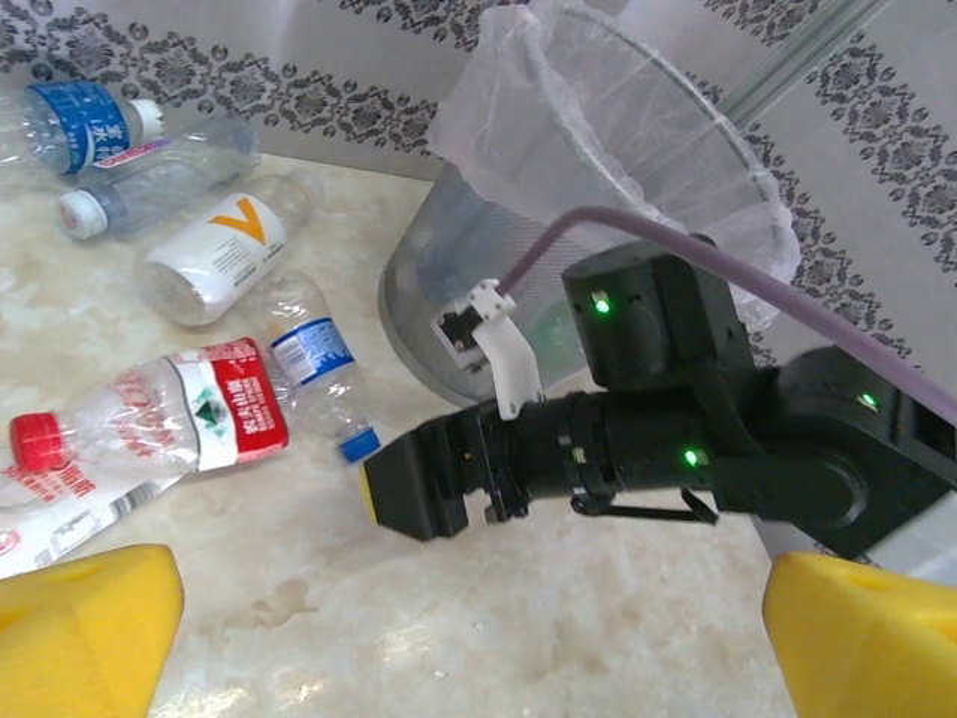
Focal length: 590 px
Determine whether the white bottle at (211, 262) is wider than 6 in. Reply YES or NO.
NO
